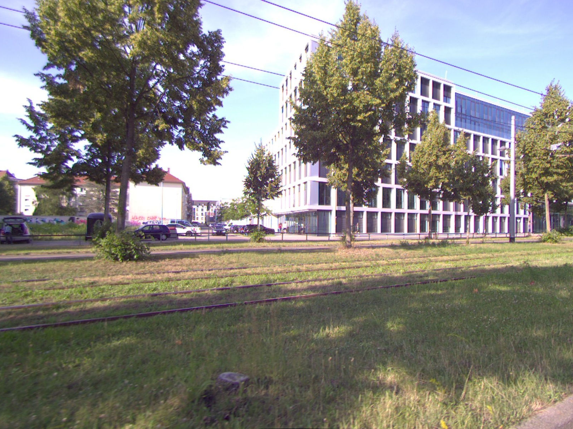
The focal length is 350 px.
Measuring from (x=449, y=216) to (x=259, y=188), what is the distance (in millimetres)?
43296

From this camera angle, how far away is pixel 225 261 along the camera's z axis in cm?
1200

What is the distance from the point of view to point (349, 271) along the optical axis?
9.70 metres

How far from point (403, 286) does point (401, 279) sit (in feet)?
3.87

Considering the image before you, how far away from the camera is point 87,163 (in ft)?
71.6

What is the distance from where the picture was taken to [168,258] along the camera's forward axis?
12.4 m

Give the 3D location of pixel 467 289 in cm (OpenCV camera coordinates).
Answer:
(377, 149, 718)

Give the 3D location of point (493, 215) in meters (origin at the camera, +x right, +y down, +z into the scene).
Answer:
(38.47, 0.22, 64.25)

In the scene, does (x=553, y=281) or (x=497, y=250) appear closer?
(x=553, y=281)

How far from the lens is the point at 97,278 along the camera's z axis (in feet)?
27.8

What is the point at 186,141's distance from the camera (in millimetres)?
12767

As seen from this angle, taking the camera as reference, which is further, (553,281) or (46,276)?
(46,276)

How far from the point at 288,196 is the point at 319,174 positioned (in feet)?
27.3

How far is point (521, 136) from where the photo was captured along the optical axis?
25.5 m

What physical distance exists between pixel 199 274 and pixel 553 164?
2775cm

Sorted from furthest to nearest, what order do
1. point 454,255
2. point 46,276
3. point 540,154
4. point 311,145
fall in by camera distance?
point 540,154 > point 311,145 > point 454,255 > point 46,276

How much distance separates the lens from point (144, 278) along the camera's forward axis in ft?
28.3

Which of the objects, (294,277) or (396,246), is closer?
(294,277)

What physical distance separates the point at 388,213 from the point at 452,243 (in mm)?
31773

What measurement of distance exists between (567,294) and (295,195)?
141ft

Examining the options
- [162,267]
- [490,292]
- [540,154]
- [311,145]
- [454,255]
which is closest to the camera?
[490,292]

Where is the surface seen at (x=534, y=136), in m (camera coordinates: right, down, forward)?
(18.46, -5.62, 25.70)

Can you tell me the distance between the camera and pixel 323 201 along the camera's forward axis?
4539 centimetres
